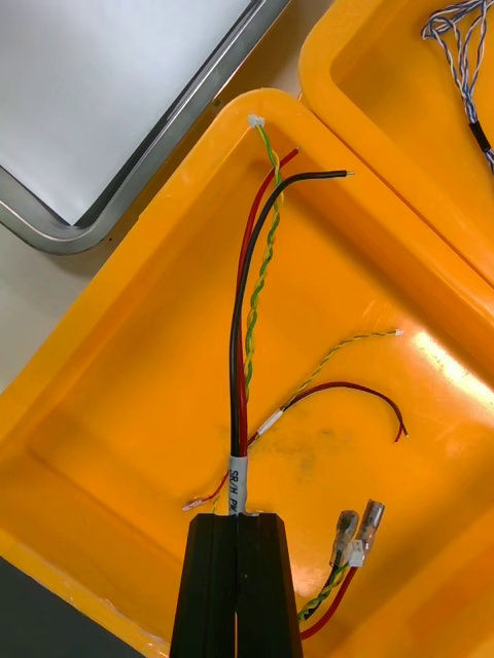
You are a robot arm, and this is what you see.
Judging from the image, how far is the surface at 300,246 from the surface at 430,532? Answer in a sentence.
Between the surface at 300,246 and the surface at 430,532, the distance is 23.9 centimetres.

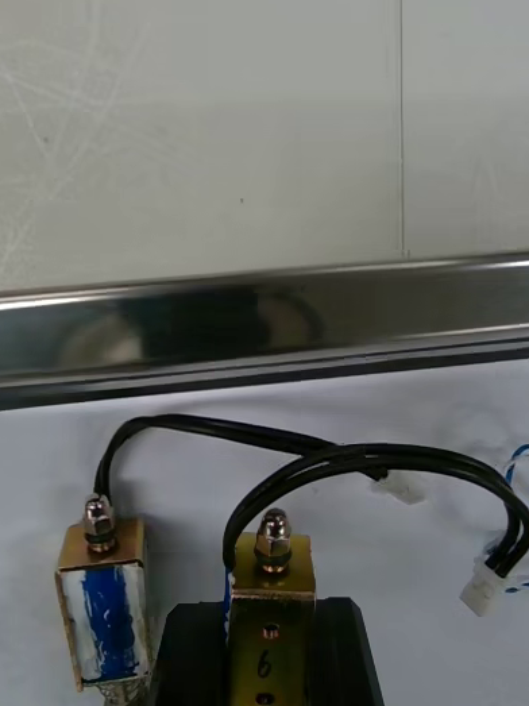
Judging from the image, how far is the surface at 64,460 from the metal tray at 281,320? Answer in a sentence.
Between the surface at 64,460 and the metal tray at 281,320, the distance is 5.7 centimetres.

